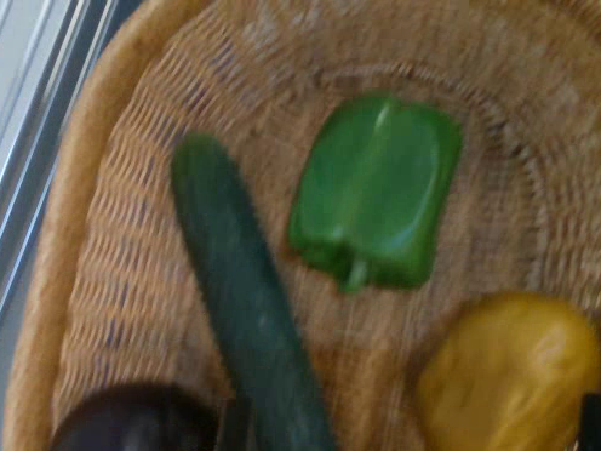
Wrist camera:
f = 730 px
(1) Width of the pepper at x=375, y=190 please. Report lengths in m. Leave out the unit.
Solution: 0.060
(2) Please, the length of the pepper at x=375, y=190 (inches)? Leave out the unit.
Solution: 3.4
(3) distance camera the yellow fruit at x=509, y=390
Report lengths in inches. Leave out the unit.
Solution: 11.2
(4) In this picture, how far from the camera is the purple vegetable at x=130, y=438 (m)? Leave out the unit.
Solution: 0.308
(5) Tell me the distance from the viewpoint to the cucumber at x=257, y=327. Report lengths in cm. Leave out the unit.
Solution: 32.1
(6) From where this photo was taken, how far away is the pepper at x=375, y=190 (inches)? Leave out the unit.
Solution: 11.8
